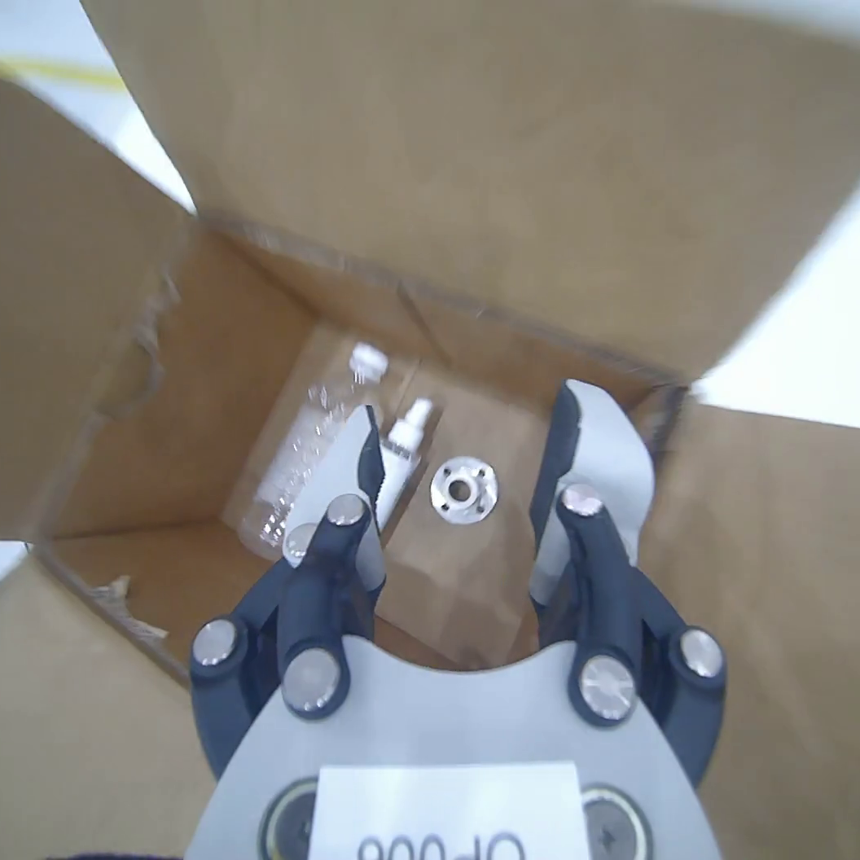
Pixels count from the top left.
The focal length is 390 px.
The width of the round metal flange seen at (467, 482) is 5.6 cm.
